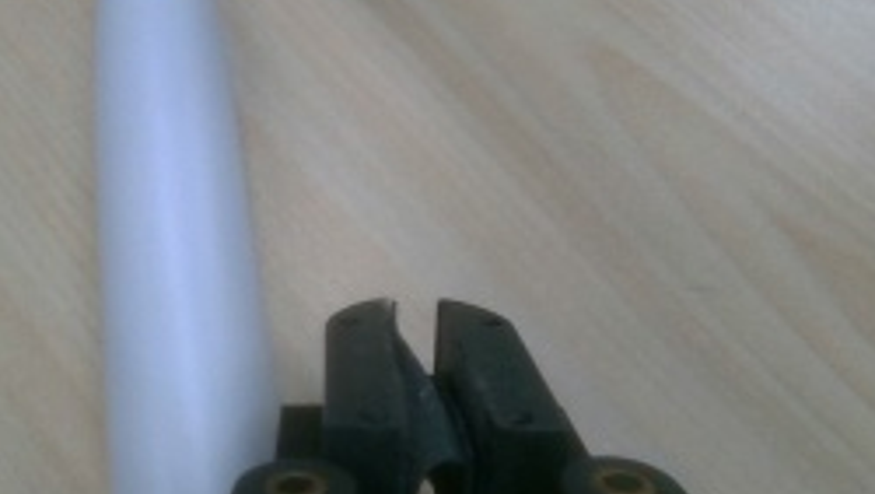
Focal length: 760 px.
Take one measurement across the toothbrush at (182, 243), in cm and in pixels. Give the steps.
True span ≈ 2.4 cm
Endpoints: (104, 248), (251, 240)
Span in the image = √((251 - 104)² + (248 - 240)²) = 147 px
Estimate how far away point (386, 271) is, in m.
0.134
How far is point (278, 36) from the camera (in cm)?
15.2
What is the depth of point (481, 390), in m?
0.080
